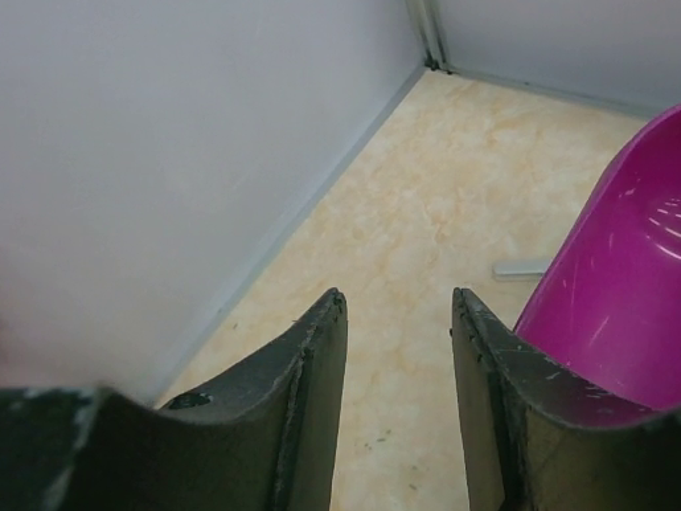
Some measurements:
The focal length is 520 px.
[request] How far sideways must you move the gripper to be aligned with the magenta scoop, in cm? No need to be exact. Digits only. Use signs: + is right.
[reply] +8
[request] For this image, determine the depth of the magenta scoop. In cm, please. No need to be exact. Digits only.
[reply] 15
